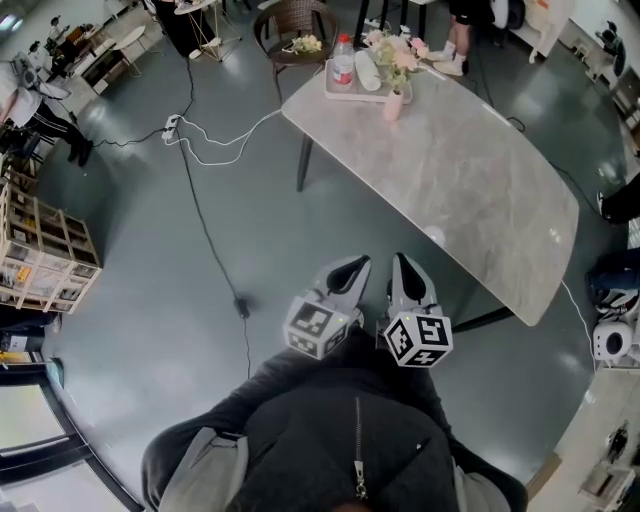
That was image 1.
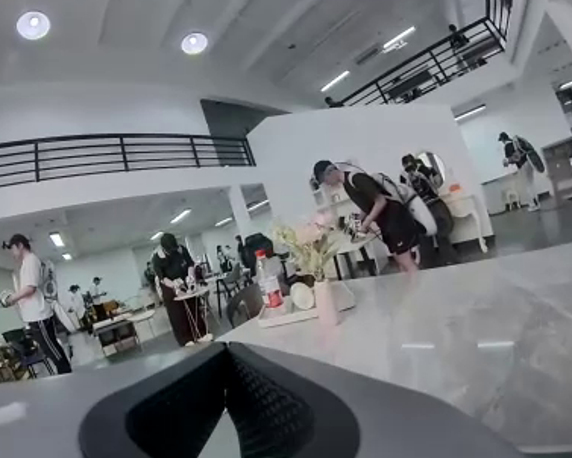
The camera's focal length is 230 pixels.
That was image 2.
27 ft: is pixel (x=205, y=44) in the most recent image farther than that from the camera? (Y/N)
N.
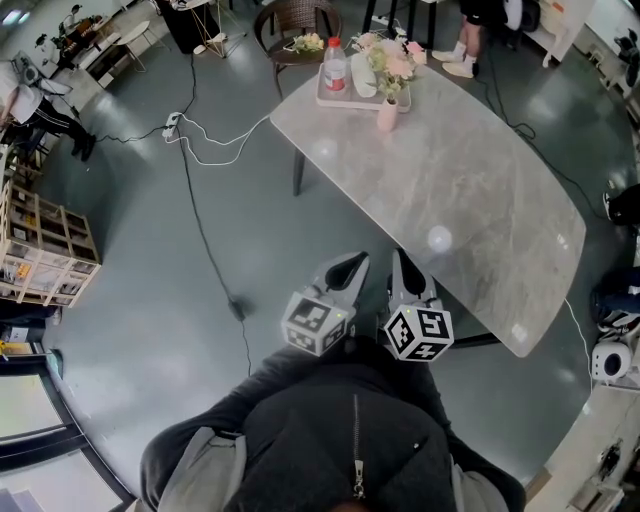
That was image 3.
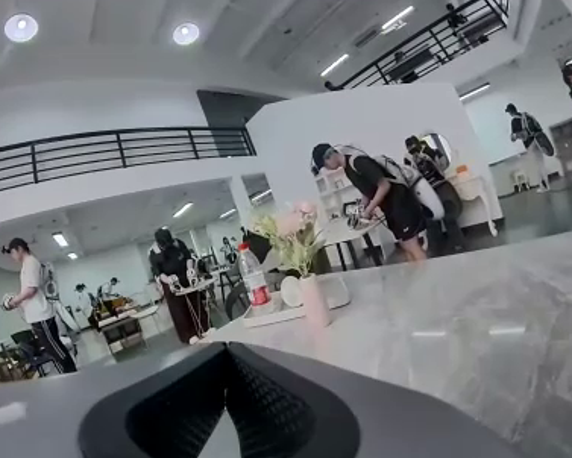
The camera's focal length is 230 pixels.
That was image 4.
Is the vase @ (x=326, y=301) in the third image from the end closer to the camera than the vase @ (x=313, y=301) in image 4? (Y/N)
N.
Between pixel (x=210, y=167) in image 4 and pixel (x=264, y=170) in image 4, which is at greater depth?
Pixel (x=264, y=170) in image 4.
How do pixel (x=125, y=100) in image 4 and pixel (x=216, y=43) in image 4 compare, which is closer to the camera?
Pixel (x=125, y=100) in image 4.
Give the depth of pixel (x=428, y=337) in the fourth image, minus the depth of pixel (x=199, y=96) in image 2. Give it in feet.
-14.7 ft.
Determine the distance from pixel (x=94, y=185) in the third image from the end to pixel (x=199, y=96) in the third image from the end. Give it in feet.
11.2 ft.
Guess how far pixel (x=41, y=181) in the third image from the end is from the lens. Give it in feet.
7.0 ft.
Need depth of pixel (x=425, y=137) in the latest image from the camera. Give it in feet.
10.2 ft.
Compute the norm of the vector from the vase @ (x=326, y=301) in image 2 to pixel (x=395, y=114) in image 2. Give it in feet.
12.7 ft.
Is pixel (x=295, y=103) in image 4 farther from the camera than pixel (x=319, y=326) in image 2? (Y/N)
Y.
